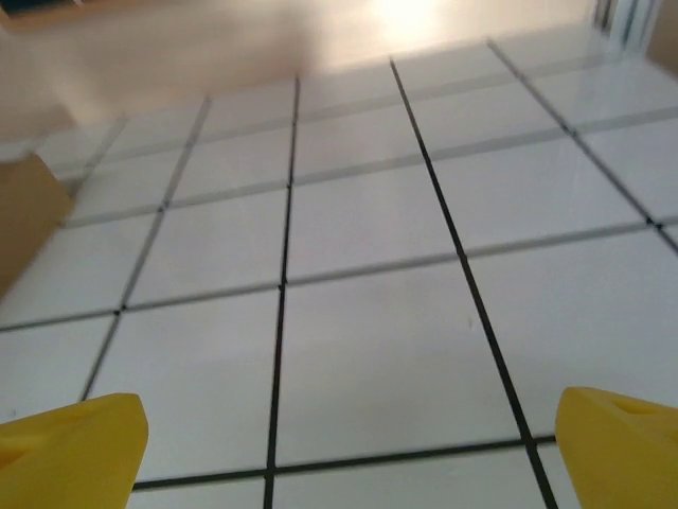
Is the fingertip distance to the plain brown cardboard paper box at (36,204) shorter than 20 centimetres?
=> no
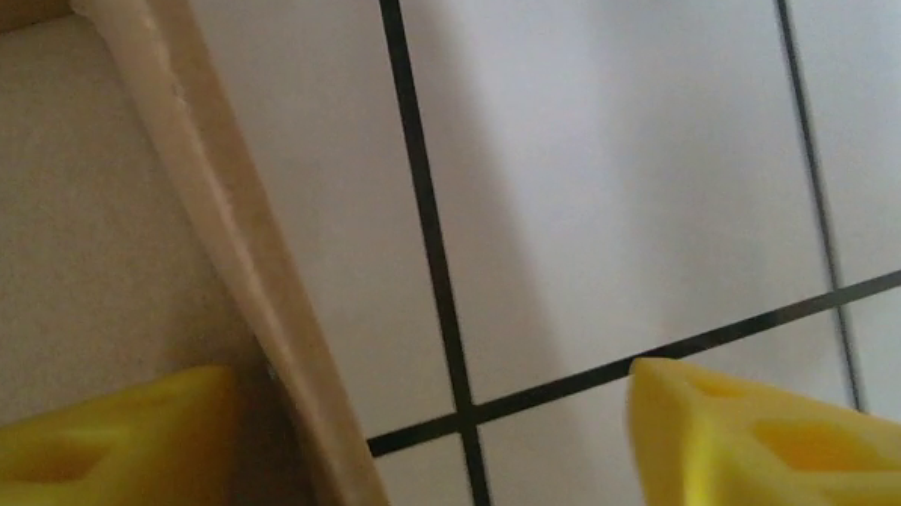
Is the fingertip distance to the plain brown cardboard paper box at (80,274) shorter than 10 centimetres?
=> yes
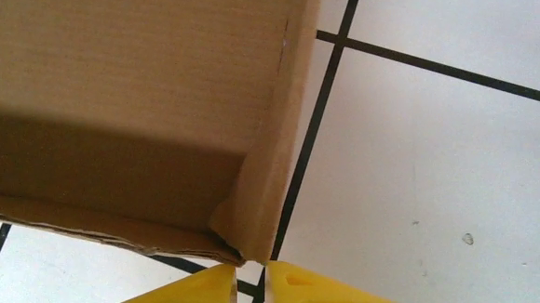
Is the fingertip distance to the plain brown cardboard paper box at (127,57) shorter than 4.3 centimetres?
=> no
